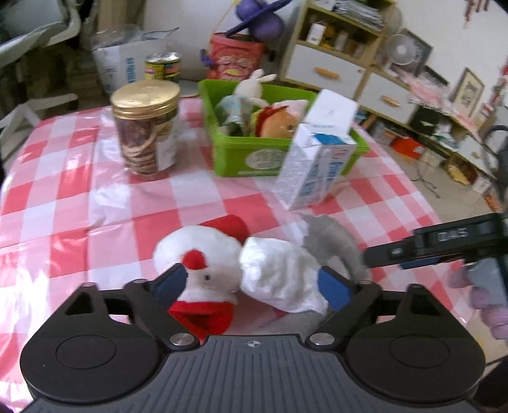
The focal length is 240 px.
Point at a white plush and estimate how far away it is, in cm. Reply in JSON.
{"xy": [279, 277], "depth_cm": 16.8}
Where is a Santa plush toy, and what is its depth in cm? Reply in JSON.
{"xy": [209, 248], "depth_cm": 17.7}
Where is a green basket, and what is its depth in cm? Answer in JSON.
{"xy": [247, 155], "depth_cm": 29.0}
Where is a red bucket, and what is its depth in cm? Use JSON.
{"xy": [235, 56], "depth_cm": 90.7}
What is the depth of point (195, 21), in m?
0.929
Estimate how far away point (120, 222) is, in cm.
23.8
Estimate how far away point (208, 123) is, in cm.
28.9
